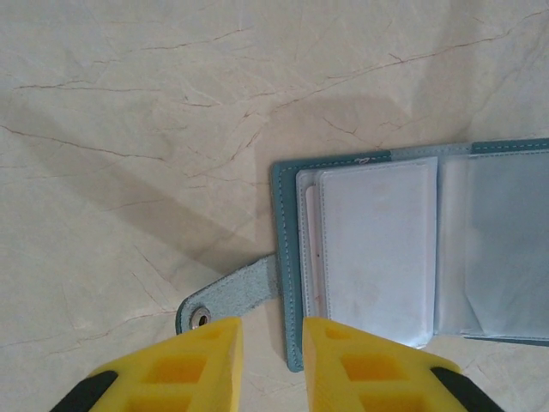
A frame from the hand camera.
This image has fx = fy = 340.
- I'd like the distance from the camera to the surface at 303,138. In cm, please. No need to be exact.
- 15 centimetres
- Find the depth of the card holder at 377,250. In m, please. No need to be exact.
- 0.16 metres
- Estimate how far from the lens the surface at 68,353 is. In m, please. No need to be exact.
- 0.14 metres
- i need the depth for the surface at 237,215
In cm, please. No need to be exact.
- 15 centimetres
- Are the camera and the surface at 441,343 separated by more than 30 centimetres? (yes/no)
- no
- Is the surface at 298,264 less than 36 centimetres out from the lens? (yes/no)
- yes
